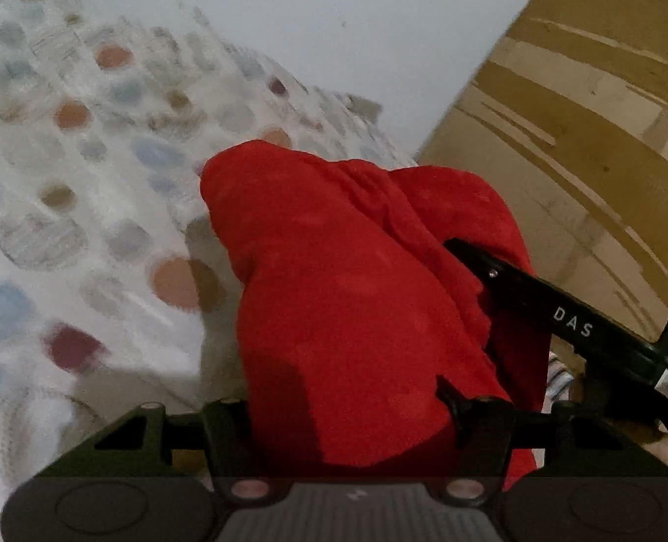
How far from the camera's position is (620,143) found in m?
0.76

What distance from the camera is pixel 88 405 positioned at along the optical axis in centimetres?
17.5

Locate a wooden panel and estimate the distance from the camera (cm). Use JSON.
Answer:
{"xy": [625, 126], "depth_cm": 73.9}

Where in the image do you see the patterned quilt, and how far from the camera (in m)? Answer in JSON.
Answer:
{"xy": [83, 249], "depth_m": 0.257}

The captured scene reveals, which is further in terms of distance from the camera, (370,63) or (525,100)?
(370,63)

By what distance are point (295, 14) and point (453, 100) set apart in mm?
793

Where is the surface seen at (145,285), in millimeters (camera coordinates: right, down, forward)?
(-152, 9, 268)

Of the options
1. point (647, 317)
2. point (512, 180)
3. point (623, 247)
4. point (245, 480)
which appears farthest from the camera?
point (512, 180)

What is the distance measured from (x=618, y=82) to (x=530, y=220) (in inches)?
22.64

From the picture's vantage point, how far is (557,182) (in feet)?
3.08

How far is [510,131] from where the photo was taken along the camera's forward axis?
1.15 m

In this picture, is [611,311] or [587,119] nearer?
[611,311]

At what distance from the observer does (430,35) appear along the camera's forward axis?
125.6 centimetres

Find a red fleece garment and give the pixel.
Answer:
(354, 298)

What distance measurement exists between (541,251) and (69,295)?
1089mm

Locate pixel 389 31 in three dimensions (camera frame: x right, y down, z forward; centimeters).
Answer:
(20.4, -96.8, 123.0)

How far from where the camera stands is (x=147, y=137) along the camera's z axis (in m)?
0.40

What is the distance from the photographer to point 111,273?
25.7 cm

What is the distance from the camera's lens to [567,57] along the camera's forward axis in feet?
3.11

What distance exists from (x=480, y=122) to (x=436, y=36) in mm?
426
